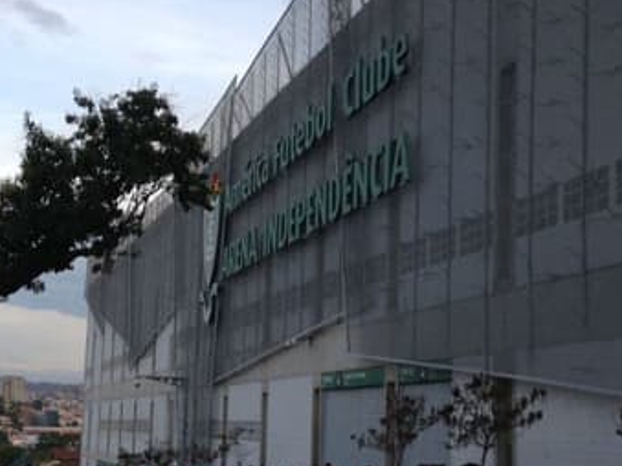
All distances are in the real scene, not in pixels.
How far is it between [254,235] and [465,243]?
20.0 metres

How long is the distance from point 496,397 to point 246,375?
24847 millimetres

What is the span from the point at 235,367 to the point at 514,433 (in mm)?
24107

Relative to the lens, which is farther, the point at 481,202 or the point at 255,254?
the point at 255,254

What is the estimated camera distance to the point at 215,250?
55.0 meters

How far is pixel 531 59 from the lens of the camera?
27011mm

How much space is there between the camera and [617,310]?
75.4 ft

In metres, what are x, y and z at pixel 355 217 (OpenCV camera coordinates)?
(1.39, -0.49, 37.33)

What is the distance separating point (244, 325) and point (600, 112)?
89.9 ft

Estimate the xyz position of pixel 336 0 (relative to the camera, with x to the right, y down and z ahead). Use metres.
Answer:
(0.87, -7.94, 40.89)

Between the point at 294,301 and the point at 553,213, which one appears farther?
the point at 294,301

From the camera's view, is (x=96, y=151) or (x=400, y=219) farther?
(x=400, y=219)

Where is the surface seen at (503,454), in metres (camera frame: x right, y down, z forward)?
(4.48, 5.14, 27.11)

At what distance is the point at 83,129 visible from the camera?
23.6 meters

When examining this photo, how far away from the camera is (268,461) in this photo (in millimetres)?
44298

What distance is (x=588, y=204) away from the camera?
79.9ft

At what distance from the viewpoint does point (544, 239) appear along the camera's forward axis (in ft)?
85.0

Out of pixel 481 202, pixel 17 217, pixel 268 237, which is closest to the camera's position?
pixel 17 217

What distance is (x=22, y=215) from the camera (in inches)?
894

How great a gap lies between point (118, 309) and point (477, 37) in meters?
52.7

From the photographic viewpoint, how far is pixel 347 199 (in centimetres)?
3758

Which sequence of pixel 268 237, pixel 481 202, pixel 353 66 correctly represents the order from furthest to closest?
pixel 268 237 → pixel 353 66 → pixel 481 202

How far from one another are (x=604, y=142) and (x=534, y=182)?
2.68m
